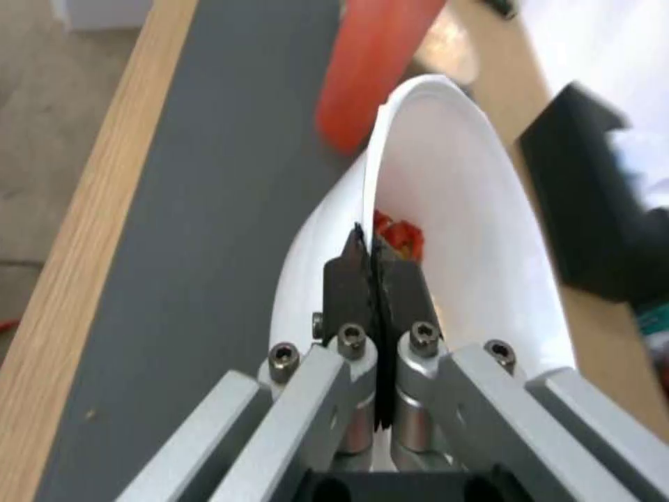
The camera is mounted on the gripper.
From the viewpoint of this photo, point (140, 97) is 29 centimeters away.
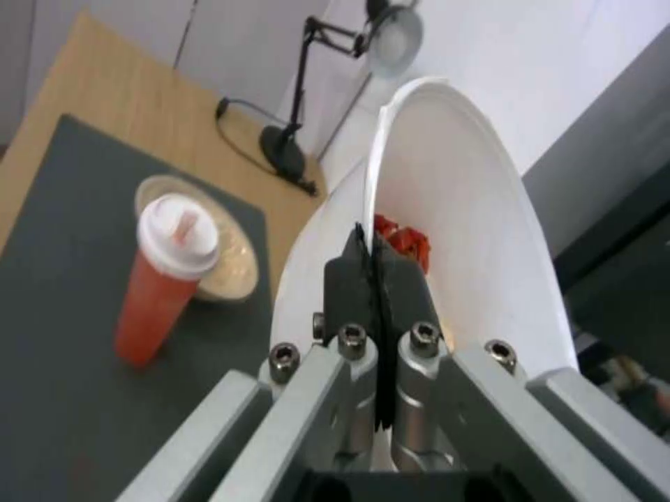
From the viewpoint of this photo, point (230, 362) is 56 centimeters away.
